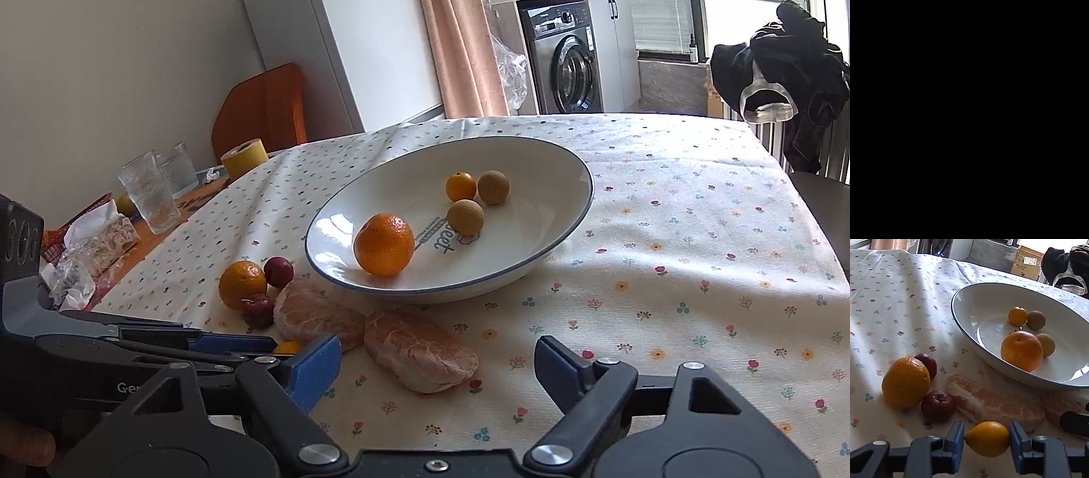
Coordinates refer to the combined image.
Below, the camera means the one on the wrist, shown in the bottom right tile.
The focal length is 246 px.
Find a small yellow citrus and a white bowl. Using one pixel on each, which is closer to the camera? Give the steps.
Small yellow citrus: at (987, 438), depth ≈ 12.9 cm
White bowl: at (1087, 349), depth ≈ 31.2 cm
Comparison: 12.9 < 31.2
Closer to the camera: small yellow citrus
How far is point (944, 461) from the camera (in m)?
0.095
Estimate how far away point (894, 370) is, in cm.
17.0
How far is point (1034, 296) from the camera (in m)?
0.357
